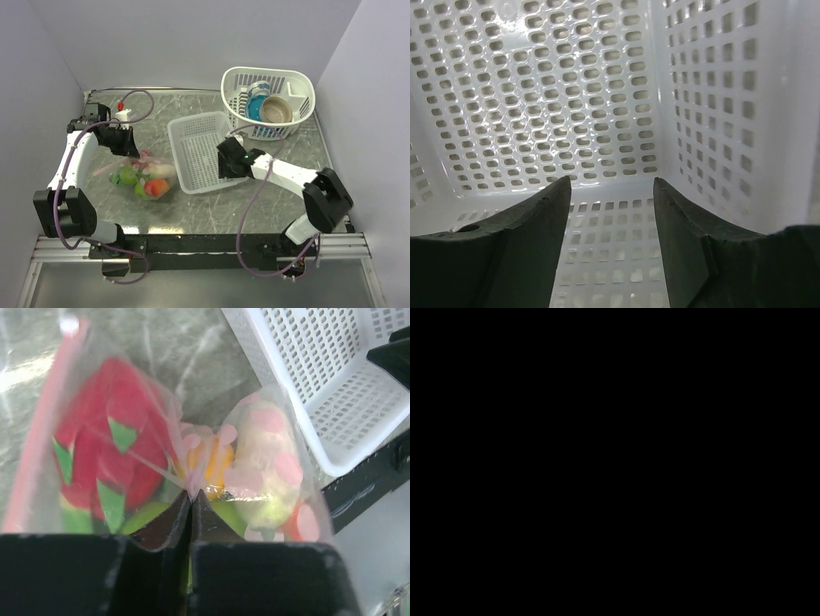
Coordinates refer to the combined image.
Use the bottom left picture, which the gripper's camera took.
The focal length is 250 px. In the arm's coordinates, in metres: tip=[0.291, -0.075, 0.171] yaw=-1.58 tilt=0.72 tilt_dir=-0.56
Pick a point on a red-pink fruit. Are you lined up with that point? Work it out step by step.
Red-pink fruit: at (121, 436)
Where the gripper would land if lowered vertically: (150, 451)
Error right in the picture ~ -0.026 m
Error up in the picture ~ 0.016 m
Picture right, in the arm's axes = (cos(yaw), sin(yaw)) = (cos(-1.58), sin(-1.58)) = (-0.009, -1.000)
Picture up, in the arm's axes = (-sin(yaw), cos(yaw)) = (1.000, -0.009)
Move = error right * picture right + error up * picture up = -0.026 * (-0.009, -1.000) + 0.016 * (1.000, -0.009) = (0.016, 0.026) m
Target = tip + move = (0.291, -0.075) + (0.016, 0.026) = (0.307, -0.049) m
Length of the move = sqrt(0.016**2 + 0.026**2) = 0.031 m
Lined up (within 0.02 m)? 0.031 >= 0.02, so no
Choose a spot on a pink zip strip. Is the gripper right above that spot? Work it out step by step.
Pink zip strip: at (45, 430)
Where the gripper would land if lowered vertically: (150, 451)
Error right in the picture ~ -0.094 m
Error up in the picture ~ 0.021 m
Picture right, in the arm's axes = (cos(yaw), sin(yaw)) = (cos(-1.58), sin(-1.58)) = (-0.009, -1.000)
Picture up, in the arm's axes = (-sin(yaw), cos(yaw)) = (1.000, -0.009)
Move = error right * picture right + error up * picture up = -0.094 * (-0.009, -1.000) + 0.021 * (1.000, -0.009) = (0.022, 0.094) m
Target = tip + move = (0.291, -0.075) + (0.022, 0.094) = (0.313, 0.019) m
Length of the move = sqrt(0.022**2 + 0.094**2) = 0.097 m
Lined up (within 0.02 m)? 0.097 >= 0.02, so no
